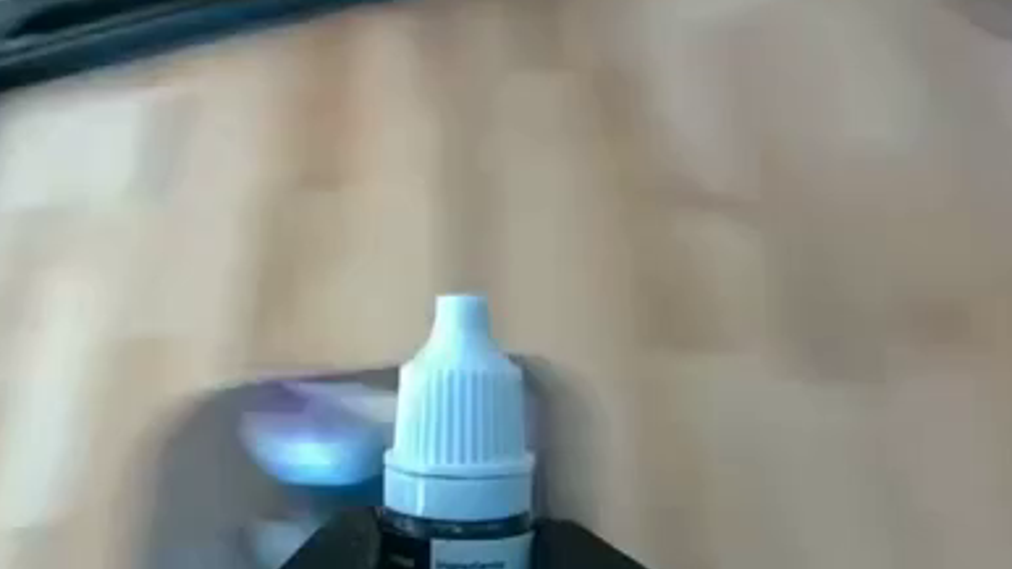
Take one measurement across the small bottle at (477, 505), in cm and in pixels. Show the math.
Actual size ≈ 1.7 cm
Edges: (383, 504), (529, 507)
Size in the image = sqrt((529 - 383)^2 + (507 - 504)^2) = 146 px
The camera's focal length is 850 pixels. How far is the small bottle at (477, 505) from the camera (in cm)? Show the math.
Depth = focal length * actual size / size in the image = 850 * 1.7 / 146 = 9.9 cm
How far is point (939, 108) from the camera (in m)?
0.374
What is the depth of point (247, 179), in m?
0.476
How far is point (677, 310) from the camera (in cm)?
35.8
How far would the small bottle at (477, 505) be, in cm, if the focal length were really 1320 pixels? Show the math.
Depth = focal length * actual size / size in the image = 1320 * 1.7 / 146 = 15.4 cm
